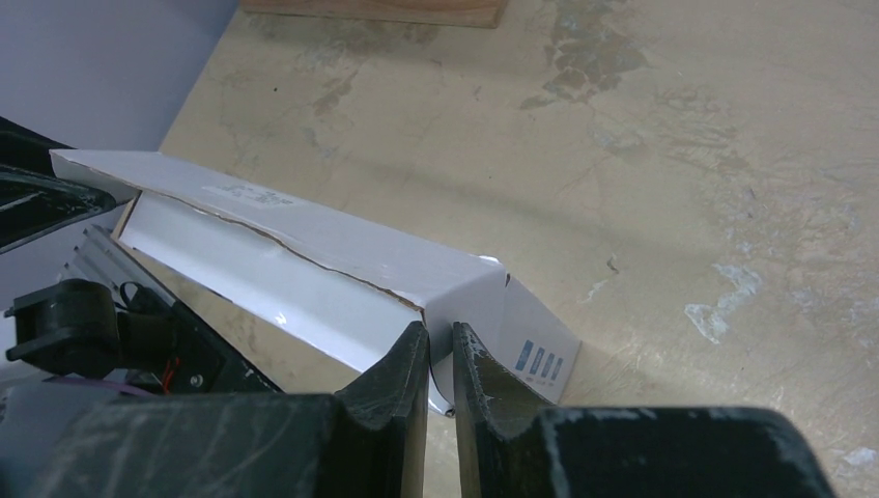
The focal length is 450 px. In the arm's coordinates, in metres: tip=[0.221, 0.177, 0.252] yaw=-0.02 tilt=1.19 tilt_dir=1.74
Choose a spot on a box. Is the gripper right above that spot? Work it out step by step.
Box: at (361, 264)
Going straight down, the gripper lands at: (554, 373)
Error right in the image ≈ -0.038 m
Error up in the image ≈ 0.031 m
Image right, in the arm's axes = (cos(yaw), sin(yaw)) = (cos(-0.02), sin(-0.02)) = (1.000, -0.020)
Image up, in the arm's axes = (-sin(yaw), cos(yaw)) = (0.020, 1.000)
Move = error right × image right + error up × image up = -0.038 × (1.000, -0.020) + 0.031 × (0.020, 1.000) = (-0.037, 0.032) m
New position = tip + move = (0.221, 0.177) + (-0.037, 0.032) = (0.184, 0.209) m
Distance to move = √((-0.037)² + 0.032²) = 0.049 m
Lined up (within 0.02 m)? 0.049 ≥ 0.02, so no
